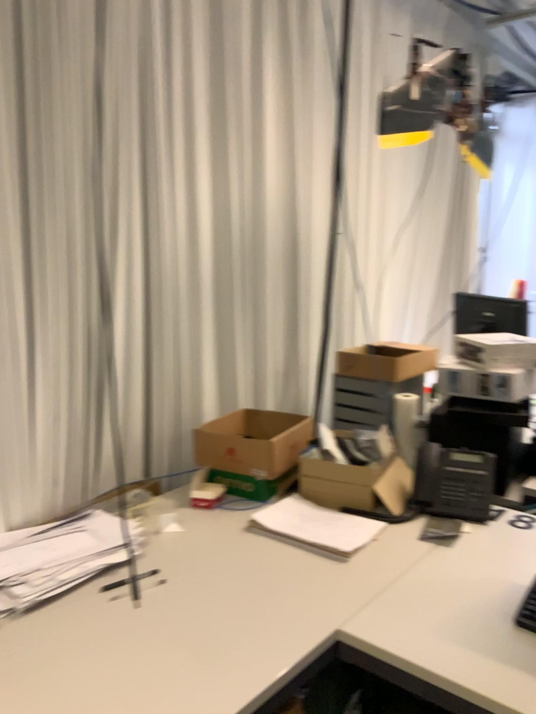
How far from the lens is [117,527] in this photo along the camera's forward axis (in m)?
1.56

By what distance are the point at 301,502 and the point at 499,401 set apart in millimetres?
749

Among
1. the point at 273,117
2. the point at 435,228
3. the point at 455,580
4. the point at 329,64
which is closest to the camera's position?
the point at 455,580

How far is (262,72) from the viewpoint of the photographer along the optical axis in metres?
2.32

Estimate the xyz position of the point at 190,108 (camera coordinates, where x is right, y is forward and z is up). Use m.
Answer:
(-0.27, 2.04, 0.84)

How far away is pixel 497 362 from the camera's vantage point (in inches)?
78.6

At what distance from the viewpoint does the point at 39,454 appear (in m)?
1.74

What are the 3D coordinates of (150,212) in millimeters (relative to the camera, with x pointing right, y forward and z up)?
(-388, 1971, 469)

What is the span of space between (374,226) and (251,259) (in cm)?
111

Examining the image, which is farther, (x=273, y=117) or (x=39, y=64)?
(x=273, y=117)

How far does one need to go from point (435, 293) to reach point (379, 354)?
185cm

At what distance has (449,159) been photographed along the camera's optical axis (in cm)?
384

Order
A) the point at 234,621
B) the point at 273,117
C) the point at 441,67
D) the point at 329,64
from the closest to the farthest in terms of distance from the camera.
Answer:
the point at 234,621 < the point at 441,67 < the point at 273,117 < the point at 329,64

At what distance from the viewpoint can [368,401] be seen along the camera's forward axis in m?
2.37

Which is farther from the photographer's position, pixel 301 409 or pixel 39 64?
pixel 301 409

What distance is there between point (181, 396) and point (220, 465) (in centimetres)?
41

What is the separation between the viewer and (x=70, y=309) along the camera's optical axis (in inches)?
68.9

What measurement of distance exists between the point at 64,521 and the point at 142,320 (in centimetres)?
69

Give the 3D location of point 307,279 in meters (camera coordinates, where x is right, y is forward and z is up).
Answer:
(0.17, 2.68, 0.34)

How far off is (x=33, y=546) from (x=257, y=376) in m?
1.24

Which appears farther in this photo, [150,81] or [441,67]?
[441,67]

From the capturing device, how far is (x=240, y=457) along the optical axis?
181 cm

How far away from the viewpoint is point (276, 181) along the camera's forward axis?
2.44 metres
